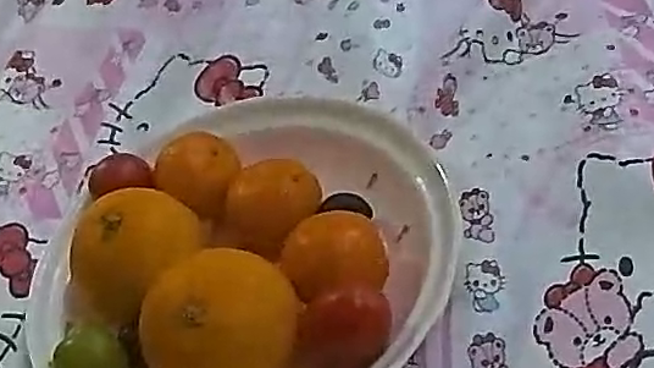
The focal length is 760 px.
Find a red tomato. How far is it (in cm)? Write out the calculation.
Pixel: (344, 328)
Edge pixels: (300, 336), (392, 323)
Span in the image = √((392 − 300)² + (336 − 323)²) = 93 px
Physical span ≈ 3.4 cm
Distance = focal length × physical span / span in the image = 760 × 3.4 / 93 = 27.8 cm
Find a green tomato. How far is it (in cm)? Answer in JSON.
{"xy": [94, 367], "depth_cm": 28.1}
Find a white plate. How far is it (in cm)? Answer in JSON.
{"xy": [359, 152], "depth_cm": 35.9}
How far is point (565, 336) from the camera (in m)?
0.266
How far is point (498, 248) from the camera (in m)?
0.306
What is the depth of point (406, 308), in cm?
29.3
